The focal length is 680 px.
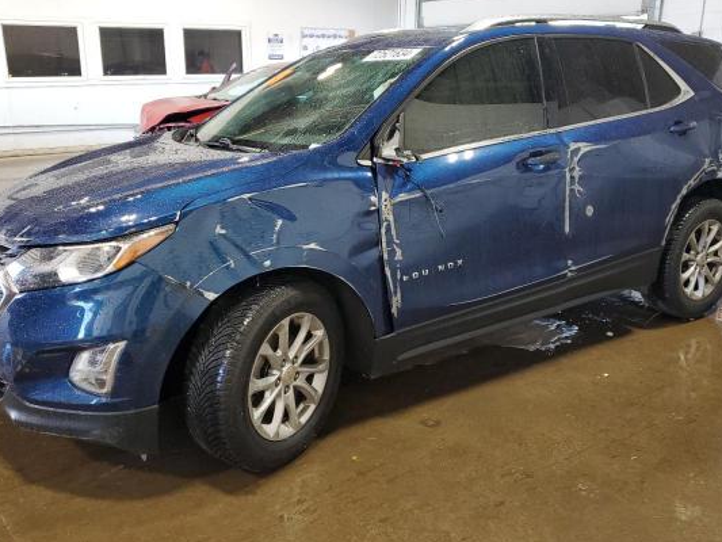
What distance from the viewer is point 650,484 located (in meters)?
2.61

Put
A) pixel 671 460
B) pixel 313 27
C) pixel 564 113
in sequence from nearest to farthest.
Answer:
pixel 671 460, pixel 564 113, pixel 313 27

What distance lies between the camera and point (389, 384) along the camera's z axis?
345 centimetres

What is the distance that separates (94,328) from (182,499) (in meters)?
0.76

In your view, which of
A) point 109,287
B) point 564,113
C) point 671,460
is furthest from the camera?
point 564,113

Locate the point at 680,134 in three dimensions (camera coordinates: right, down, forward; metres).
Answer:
(1.74, -0.74, 3.69)

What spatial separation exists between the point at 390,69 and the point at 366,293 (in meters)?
1.02

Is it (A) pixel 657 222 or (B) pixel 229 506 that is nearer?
(B) pixel 229 506

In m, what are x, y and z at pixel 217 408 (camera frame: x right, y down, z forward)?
(-0.51, 0.48, 2.42)

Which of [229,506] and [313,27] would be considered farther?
[313,27]

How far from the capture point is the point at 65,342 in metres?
2.22

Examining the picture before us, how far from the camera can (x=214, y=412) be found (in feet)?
7.94

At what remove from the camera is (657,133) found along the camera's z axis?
3.59 m

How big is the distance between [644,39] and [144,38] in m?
11.0

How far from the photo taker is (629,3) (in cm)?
1005

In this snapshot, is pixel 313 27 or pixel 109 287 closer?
pixel 109 287

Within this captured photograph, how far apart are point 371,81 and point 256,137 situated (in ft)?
1.86

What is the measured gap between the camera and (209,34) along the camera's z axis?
13217 mm

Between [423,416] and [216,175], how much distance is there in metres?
1.45

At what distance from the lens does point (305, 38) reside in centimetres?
1413

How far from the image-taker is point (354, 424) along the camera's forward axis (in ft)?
10.0

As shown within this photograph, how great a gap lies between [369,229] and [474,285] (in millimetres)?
644

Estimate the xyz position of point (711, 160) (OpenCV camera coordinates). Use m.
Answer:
(1.99, -0.63, 3.84)
